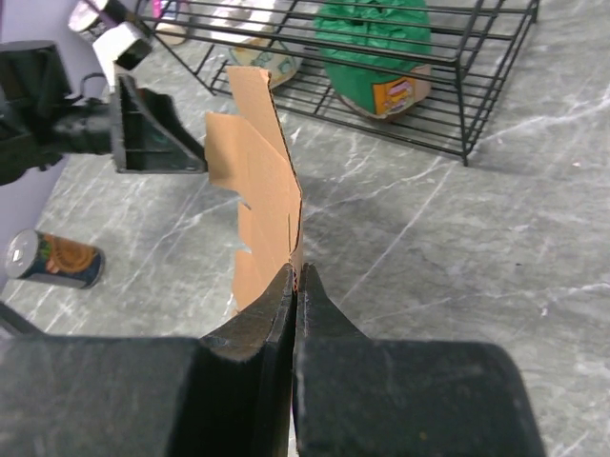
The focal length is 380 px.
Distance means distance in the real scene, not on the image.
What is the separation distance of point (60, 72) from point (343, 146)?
328mm

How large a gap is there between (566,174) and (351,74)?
0.24 metres

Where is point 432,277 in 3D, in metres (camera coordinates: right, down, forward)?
(0.127, 0.054, 0.395)

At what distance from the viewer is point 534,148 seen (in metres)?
0.39

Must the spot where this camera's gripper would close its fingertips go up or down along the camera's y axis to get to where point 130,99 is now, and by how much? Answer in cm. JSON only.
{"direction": "up", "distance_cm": 14.7}

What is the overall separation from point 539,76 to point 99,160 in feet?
2.35

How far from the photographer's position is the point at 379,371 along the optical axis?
3.2cm

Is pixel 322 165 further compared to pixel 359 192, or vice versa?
pixel 322 165

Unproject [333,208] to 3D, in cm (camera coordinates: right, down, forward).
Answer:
(2.6, -2.2, 46.9)

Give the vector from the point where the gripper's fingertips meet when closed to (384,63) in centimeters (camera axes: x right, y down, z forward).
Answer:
(7.5, -17.6, 21.2)

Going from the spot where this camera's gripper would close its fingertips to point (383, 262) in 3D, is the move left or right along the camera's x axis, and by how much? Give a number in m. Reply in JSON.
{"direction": "right", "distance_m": 0.086}

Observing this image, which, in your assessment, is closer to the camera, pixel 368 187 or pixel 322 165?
pixel 368 187

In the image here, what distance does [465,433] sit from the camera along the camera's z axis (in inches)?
1.15

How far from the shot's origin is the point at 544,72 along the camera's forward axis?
41.3cm

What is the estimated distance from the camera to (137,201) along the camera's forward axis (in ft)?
2.04

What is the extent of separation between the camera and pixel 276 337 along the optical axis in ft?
0.26

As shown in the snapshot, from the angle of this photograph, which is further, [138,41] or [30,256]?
[30,256]

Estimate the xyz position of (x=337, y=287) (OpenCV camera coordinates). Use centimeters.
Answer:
(3.0, 7.0, 43.5)

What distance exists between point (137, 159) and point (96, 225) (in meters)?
0.32

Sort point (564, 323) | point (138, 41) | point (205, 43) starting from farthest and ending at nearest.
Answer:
point (205, 43) → point (138, 41) → point (564, 323)

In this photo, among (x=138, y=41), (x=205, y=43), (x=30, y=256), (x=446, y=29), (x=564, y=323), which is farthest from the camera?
(x=205, y=43)

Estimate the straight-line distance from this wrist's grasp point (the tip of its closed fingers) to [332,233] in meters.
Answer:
0.31

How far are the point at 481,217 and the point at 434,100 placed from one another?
0.16 metres

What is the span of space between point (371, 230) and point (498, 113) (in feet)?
0.64

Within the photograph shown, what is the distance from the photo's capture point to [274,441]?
7.6 cm

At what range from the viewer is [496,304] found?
364 mm

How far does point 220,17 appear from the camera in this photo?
1.601ft
